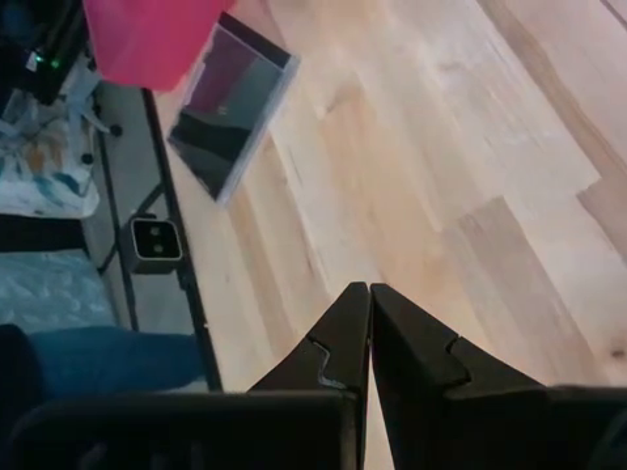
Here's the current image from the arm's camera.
(1) Which one is more distant from the lens: pixel (312,180) or pixel (118,282)?
Solution: pixel (118,282)
(2) Of pixel (35,266) and pixel (34,130), is the latter farther from the camera? Yes or no?
Solution: yes
(3) Estimate the distance that separates pixel (85,119) and pixel (312,180). Report lengths in meters.
Solution: 2.90 metres
(4) Can you tell how far pixel (85,119) is from the camera in meters?
Solution: 2.74 metres
